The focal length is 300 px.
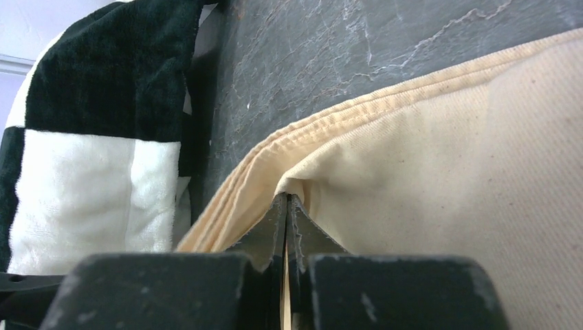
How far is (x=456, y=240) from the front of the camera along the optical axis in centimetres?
9.9

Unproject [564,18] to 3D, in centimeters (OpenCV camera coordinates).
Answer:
(7.3, -3.9, 7.9)

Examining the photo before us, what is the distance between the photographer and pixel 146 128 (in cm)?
27.2

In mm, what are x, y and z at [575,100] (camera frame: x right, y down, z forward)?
(72, -17, 75)

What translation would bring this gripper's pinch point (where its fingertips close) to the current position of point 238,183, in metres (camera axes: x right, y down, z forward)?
(-0.026, -0.008, 0.010)

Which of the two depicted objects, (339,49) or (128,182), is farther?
(128,182)

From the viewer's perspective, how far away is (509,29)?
0.090 m

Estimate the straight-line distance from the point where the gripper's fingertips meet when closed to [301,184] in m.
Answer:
0.011

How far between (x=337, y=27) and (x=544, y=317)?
0.143 metres

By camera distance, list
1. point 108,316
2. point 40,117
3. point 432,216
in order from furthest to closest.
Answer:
point 40,117 → point 432,216 → point 108,316

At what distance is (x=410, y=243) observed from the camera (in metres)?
0.113

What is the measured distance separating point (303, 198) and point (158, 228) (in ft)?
0.659

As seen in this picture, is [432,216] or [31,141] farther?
[31,141]

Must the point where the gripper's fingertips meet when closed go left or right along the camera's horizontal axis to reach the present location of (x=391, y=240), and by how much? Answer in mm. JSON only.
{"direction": "right", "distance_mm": 43}

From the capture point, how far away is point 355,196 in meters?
0.133

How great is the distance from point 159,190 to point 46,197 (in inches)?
3.94

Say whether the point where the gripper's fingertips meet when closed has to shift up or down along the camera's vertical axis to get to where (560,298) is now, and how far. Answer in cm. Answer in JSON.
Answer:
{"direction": "down", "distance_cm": 1.8}

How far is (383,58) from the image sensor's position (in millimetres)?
130

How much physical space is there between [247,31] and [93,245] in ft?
0.800

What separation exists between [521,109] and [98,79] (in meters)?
0.300

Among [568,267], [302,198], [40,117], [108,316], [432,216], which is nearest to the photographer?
[108,316]

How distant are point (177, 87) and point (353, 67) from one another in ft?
0.576

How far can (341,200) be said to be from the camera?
14.0 cm

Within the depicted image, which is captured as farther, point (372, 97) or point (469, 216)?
point (372, 97)

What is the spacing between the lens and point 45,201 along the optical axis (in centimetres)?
26.9

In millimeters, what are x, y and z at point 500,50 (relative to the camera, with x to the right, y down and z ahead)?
(64, -35, 90)

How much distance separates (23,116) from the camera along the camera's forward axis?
0.283 meters
